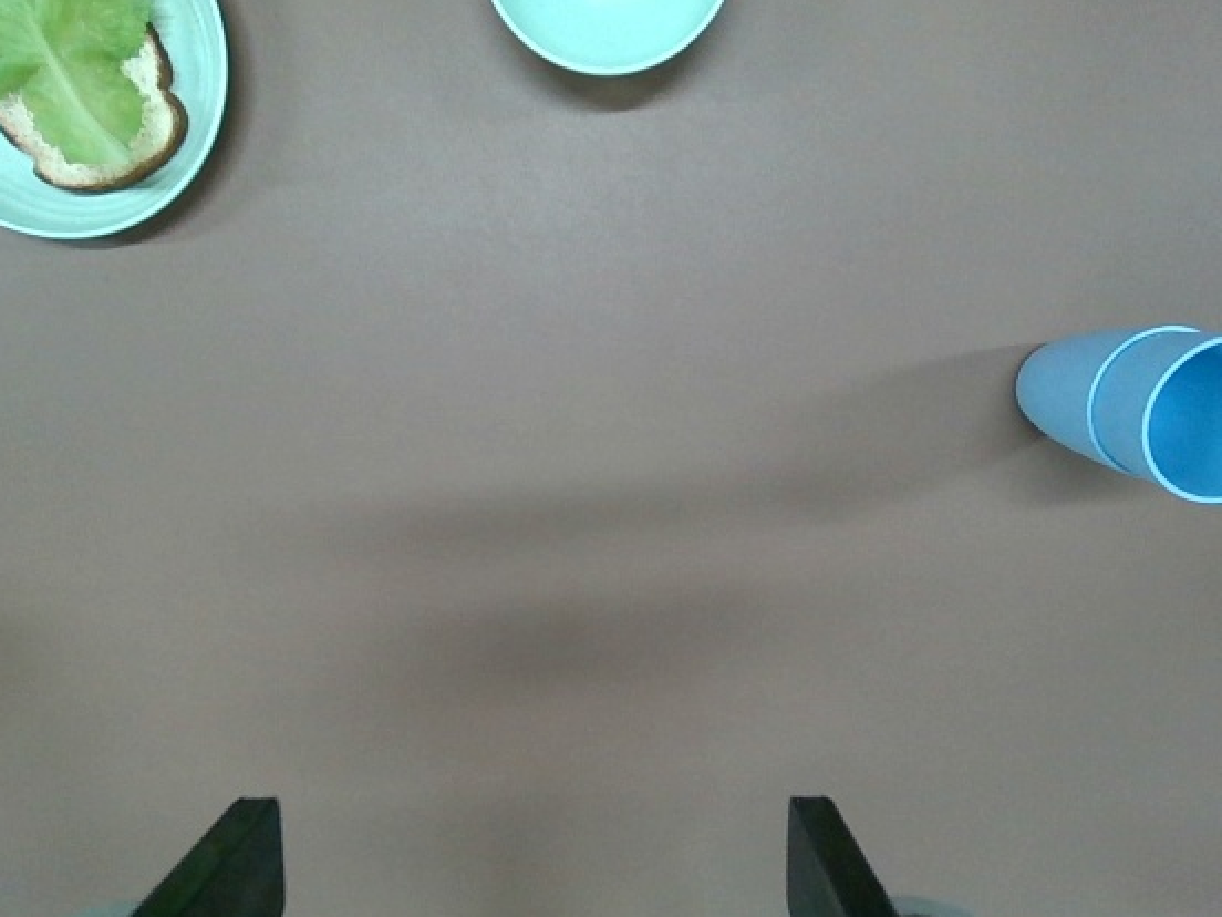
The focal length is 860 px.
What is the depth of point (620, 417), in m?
0.528
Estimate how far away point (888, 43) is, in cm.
48.1
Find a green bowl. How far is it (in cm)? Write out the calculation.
Pixel: (596, 12)
Edge pixels: (501, 13), (716, 13)
Span in the image = 716 - 501 = 215 px
Physical span ≈ 11.0 cm
Depth = focal length × physical span / span in the image = 860 × 11.0 / 215 = 44.0 cm
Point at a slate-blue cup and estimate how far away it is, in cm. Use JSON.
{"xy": [1187, 426], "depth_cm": 45.9}
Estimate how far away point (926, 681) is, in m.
0.568
